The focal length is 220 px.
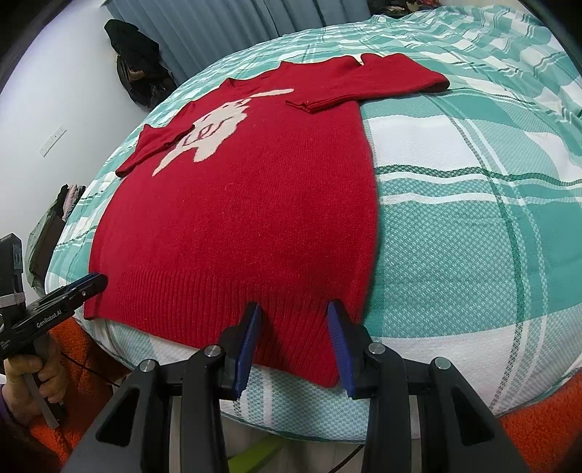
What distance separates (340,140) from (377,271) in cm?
10.3

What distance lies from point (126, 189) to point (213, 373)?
0.306 meters

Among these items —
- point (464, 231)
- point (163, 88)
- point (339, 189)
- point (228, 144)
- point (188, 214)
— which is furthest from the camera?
point (163, 88)

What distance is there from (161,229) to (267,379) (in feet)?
0.451

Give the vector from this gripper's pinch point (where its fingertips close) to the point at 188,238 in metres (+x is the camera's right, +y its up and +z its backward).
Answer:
(-0.074, 0.044, -0.013)

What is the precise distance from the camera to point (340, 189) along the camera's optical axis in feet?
0.407

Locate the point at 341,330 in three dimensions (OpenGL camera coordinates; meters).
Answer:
(0.019, -0.033, -0.085)

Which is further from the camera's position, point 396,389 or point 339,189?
point 339,189

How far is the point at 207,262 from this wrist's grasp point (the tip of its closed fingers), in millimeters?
61

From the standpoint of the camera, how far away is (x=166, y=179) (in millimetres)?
199

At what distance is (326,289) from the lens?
0.350 ft

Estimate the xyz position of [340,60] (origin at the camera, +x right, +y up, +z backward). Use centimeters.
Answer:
(7.9, 32.2, -27.8)

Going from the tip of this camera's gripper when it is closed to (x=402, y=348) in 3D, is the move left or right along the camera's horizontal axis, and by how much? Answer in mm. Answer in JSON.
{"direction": "right", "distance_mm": 47}

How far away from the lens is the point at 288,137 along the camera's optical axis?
0.553ft

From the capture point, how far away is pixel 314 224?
0.117 m

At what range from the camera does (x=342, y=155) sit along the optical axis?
139mm

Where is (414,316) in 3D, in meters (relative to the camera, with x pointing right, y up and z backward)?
(0.053, -0.029, -0.086)

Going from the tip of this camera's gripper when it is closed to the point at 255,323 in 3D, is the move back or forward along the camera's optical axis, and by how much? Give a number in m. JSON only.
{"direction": "back", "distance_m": 0.031}

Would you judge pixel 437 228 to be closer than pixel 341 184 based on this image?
Yes

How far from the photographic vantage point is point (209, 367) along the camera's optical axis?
0.215 ft

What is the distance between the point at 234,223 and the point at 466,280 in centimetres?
13.3

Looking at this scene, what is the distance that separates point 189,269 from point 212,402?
96mm

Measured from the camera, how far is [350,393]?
0.206 ft

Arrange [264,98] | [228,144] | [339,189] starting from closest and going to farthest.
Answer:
[339,189], [228,144], [264,98]

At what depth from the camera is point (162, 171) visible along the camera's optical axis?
0.707 feet

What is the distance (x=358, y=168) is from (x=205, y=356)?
128 millimetres

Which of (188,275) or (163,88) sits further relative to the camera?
(163,88)
